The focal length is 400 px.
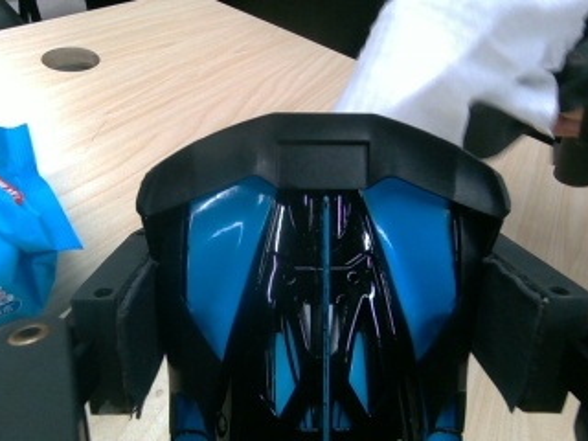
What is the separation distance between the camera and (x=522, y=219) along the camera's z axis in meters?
0.329

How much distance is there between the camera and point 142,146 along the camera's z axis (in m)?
0.293

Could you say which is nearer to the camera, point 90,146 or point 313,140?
point 313,140

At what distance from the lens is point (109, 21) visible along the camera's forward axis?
429 millimetres

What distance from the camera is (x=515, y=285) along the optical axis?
0.216 feet

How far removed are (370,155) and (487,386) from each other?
0.650 feet

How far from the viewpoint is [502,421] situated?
20.4 centimetres

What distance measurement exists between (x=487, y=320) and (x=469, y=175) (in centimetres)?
2.7

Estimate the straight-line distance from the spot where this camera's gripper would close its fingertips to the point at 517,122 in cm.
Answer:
9.6

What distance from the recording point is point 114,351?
66mm

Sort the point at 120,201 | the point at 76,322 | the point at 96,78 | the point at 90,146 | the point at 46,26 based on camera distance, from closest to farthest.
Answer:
the point at 76,322
the point at 120,201
the point at 90,146
the point at 96,78
the point at 46,26

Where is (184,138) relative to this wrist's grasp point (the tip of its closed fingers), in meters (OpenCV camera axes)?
(-0.090, -0.072, 0.196)

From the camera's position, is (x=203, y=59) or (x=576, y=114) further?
(x=203, y=59)

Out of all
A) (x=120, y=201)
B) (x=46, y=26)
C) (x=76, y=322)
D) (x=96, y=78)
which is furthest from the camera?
(x=46, y=26)

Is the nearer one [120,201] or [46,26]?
[120,201]

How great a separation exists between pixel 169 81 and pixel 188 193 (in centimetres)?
33.2

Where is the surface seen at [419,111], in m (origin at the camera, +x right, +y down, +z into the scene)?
(0.042, -0.037, 0.138)

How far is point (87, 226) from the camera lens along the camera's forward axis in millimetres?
231

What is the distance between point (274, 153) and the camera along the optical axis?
7.1 cm

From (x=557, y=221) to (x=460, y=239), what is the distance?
32.1cm

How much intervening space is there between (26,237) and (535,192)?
0.383m

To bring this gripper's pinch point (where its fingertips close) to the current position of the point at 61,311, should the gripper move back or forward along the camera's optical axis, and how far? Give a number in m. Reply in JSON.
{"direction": "forward", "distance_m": 0.078}

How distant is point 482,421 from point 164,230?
0.200m

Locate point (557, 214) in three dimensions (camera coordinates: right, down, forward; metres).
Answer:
(0.221, -0.005, 0.345)

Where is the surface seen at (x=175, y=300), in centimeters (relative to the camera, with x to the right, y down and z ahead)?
(-2.3, 1.5, 7.6)

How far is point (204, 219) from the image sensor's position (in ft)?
0.242

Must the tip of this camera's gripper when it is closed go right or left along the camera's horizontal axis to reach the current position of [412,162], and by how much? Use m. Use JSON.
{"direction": "right", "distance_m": 0.017}
